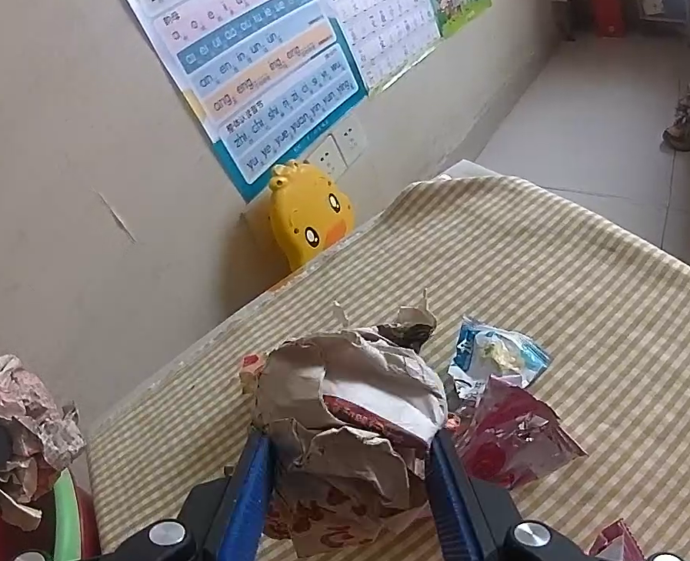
| depth of the spot at pixel x=66, y=358 | 59.1 centimeters |
| depth at the spot at pixel x=468, y=194 | 48.3 centimeters |
| farther one between the spot at pixel x=128, y=495 and the spot at pixel x=28, y=80 | the spot at pixel x=28, y=80 |
| the spot at pixel x=371, y=308 observed depth | 41.9 centimeters |
